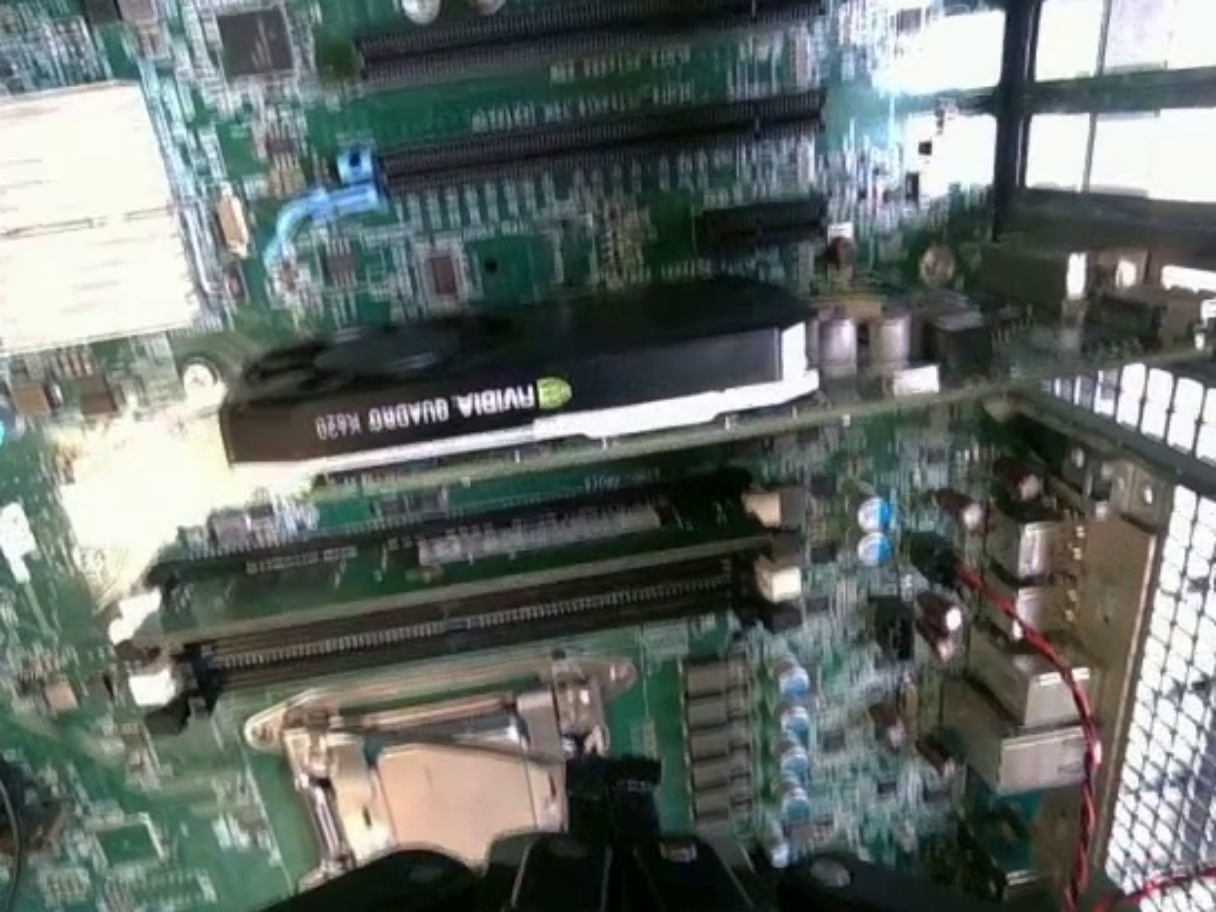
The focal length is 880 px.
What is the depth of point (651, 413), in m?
0.13
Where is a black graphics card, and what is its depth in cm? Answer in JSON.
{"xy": [664, 356], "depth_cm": 12.6}
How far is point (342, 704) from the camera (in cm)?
22.6
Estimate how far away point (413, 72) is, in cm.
16.5
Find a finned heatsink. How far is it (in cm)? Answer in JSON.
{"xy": [43, 189], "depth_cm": 16.4}
